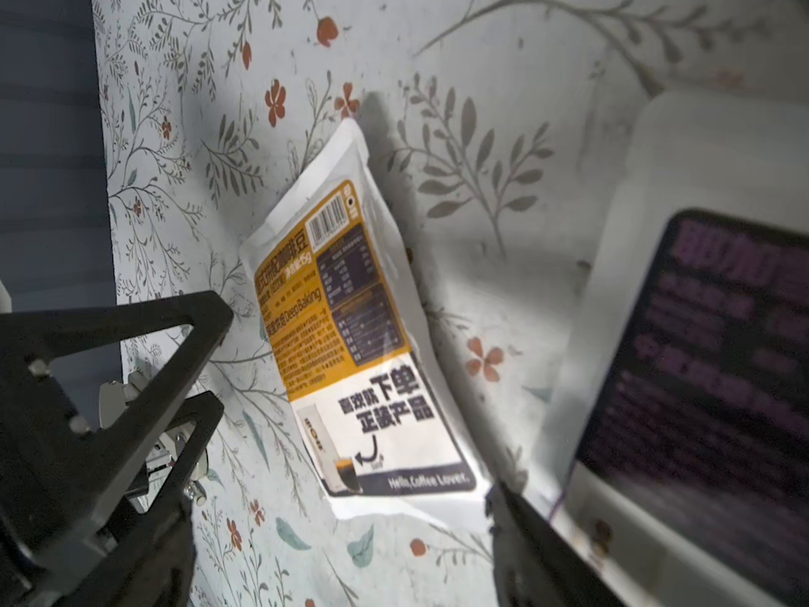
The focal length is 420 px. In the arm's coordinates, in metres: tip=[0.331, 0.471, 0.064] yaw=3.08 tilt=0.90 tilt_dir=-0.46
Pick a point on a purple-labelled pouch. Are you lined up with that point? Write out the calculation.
Purple-labelled pouch: pixel (772, 392)
Where the gripper would land if lowered vertically: (447, 453)
Error right in the picture ≈ 0.062 m
Error up in the picture ≈ 0.037 m
Picture right, in the arm's axes = (cos(yaw), sin(yaw)) = (cos(3.08), sin(3.08)) = (-0.998, 0.062)
Picture up, in the arm's axes = (-sin(yaw), cos(yaw)) = (-0.062, -0.998)
Move = error right * picture right + error up * picture up = 0.062 * (-0.998, 0.062) + 0.037 * (-0.062, -0.998) = (-0.064, -0.033) m
New position = tip + move = (0.331, 0.471) + (-0.064, -0.033) = (0.267, 0.438) m
Distance to move = sqrt((-0.064)^2 + (-0.033)^2) = 0.072 m
Lined up (within 0.02 m)? 0.072 >= 0.02, so no
